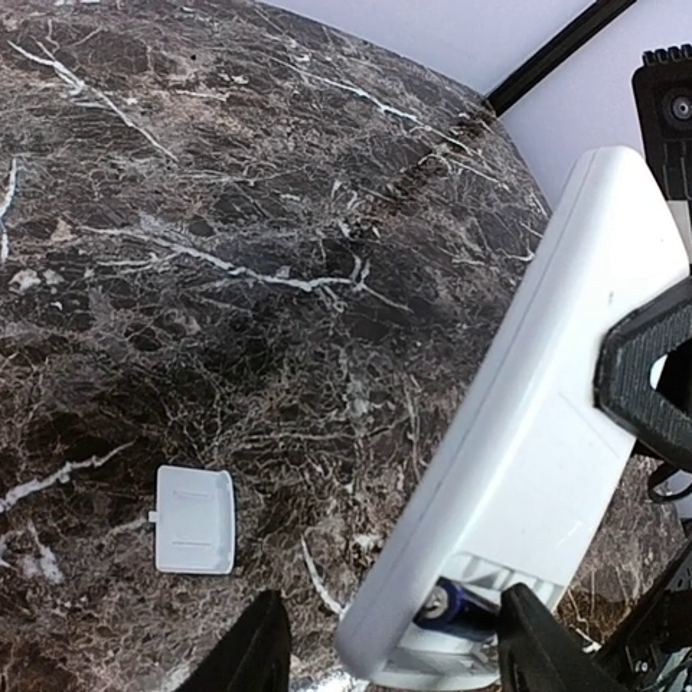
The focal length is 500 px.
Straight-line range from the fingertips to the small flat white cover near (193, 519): 14.7 cm.
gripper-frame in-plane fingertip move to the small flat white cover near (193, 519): Left by 9.0 cm and down by 6.9 cm.
